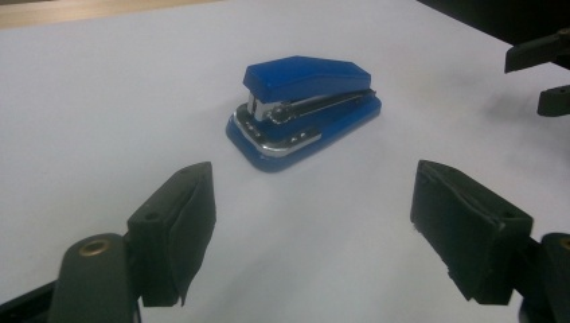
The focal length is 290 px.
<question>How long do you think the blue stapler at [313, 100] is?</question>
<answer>It comes to about 11.3 cm.</answer>
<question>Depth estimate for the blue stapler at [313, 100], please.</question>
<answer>Maybe 21.0 cm.</answer>
